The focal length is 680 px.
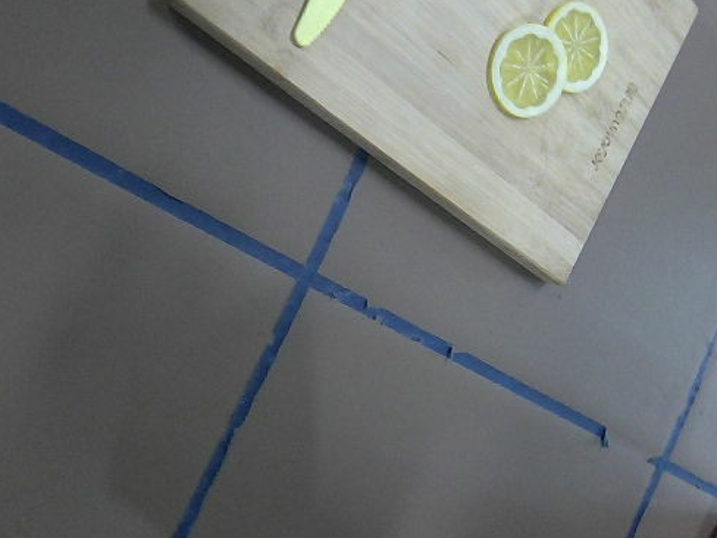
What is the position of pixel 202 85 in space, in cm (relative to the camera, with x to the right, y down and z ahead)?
(-8.6, -10.1, 37.2)

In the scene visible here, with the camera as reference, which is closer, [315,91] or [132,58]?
[132,58]

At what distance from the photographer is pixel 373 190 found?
0.43 meters

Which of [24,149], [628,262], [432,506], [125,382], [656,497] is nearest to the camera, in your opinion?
[24,149]

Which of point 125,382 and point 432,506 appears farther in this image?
point 432,506

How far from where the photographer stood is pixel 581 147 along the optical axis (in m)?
0.49

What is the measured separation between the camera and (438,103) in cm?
43.1

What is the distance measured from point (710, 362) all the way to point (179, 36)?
532mm

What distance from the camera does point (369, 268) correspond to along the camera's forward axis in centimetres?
44.2

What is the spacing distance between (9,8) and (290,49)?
143 millimetres

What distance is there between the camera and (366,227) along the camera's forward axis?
436 mm

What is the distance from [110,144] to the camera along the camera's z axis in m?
0.35

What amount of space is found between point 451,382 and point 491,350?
1.55 inches

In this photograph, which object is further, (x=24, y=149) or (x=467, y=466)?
(x=467, y=466)

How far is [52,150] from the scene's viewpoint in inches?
13.36

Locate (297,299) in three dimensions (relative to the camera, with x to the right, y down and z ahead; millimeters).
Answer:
(-38, 19, 420)

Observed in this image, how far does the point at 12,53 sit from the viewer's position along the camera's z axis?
1.063 feet

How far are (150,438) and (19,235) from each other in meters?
0.14

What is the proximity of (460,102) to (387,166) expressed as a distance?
0.204 ft

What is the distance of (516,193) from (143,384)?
27.3 cm

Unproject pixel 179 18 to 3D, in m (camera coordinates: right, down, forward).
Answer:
(-0.095, -0.134, 0.360)

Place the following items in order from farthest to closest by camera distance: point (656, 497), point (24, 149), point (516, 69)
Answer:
point (656, 497) > point (516, 69) > point (24, 149)

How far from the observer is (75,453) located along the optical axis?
0.37m
